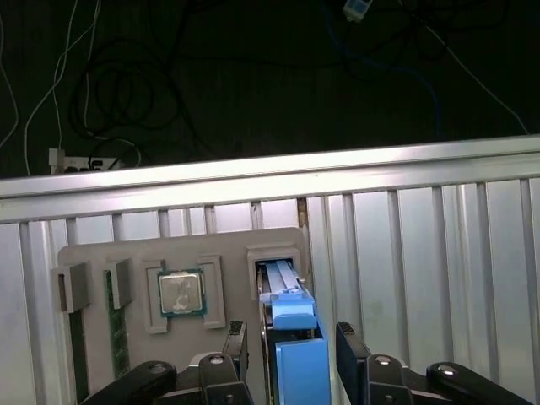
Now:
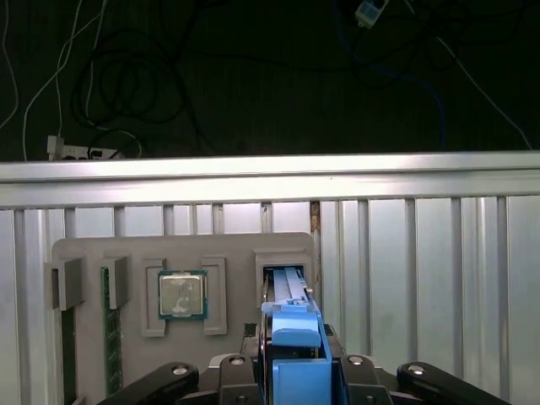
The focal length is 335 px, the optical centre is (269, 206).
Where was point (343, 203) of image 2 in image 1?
[329, 198]
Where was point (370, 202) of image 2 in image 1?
[355, 195]
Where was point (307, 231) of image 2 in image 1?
[296, 226]
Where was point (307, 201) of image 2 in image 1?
[294, 198]
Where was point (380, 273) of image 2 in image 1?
[368, 262]
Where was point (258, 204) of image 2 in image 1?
[248, 204]
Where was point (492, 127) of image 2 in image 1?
[486, 113]
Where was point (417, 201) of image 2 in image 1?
[399, 192]
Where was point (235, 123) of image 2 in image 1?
[231, 125]
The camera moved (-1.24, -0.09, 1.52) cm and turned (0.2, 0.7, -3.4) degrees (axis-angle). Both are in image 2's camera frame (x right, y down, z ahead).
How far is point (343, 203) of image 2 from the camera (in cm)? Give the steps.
Same point in image 1: (329, 198)
Lens distortion: small
Without the rotation = (329, 198) rotated by (-0.2, -0.7, 3.4) degrees = (325, 203)
Parallax in x = 325 - 343 = -18 px
Pixels from centre = 325 - 269 = 56 px
Depth = (focal length × move right - pixels from centre × move ahead) / parallax = (335 × (-1.24) - 56 × 1.52) / (-18) = (-415.4 - 85.12) / (-18) = -500.52 / (-18) = 27.8 cm
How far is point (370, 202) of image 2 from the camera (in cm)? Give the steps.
Same point in image 1: (355, 195)
Lens distortion: small
Without the rotation = (355, 195) rotated by (-0.2, -0.7, 3.4) degrees = (351, 201)
Parallax in x = 351 - 370 = -19 px
Pixels from centre = 351 - 269 = 82 px
Depth = (focal length × move right - pixels from centre × move ahead) / parallax = (335 × (-1.24) - 82 × 1.52) / (-19) = (-415.4 - 124.64) / (-19) = -540.04 / (-19) = 28.4 cm
